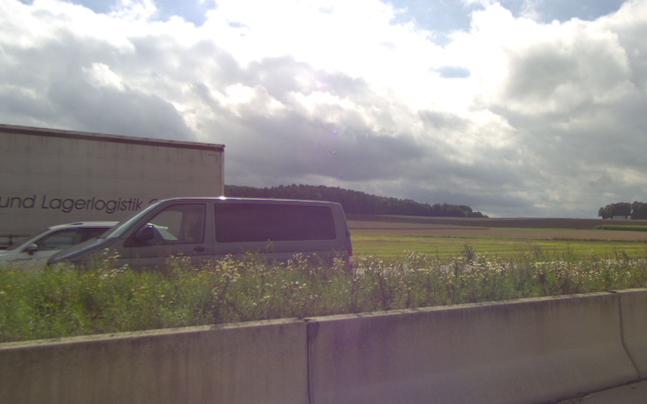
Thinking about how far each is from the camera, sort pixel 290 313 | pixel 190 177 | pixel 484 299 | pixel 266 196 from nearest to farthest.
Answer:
pixel 290 313, pixel 484 299, pixel 190 177, pixel 266 196

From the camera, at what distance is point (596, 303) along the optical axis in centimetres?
470

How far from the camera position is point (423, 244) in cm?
919

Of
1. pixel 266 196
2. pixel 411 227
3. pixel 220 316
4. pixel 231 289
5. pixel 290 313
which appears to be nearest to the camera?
pixel 220 316

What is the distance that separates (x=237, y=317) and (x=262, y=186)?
39.9ft

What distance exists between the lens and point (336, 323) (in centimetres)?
335

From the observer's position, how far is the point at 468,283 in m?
4.79

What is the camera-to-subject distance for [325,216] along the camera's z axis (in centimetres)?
885

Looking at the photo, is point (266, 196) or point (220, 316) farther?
point (266, 196)

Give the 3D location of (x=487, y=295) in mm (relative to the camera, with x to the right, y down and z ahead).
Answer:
(1511, 826, 4418)

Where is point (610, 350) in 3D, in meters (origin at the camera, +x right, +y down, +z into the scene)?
(2.82, 1.40, 4.65)

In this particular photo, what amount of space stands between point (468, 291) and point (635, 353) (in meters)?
2.05

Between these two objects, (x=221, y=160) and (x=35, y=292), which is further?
(x=221, y=160)

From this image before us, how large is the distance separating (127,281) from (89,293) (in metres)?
0.51

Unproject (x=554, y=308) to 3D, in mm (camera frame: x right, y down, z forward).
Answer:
(2133, 947, 4413)

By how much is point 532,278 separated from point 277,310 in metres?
2.83

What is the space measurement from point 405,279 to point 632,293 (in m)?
2.47

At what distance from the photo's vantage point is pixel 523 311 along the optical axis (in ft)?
13.9

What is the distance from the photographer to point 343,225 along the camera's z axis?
8.36m

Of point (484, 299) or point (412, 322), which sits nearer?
point (412, 322)

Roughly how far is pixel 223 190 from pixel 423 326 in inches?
458

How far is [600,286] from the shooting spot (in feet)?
16.3

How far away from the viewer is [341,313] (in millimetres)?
3459
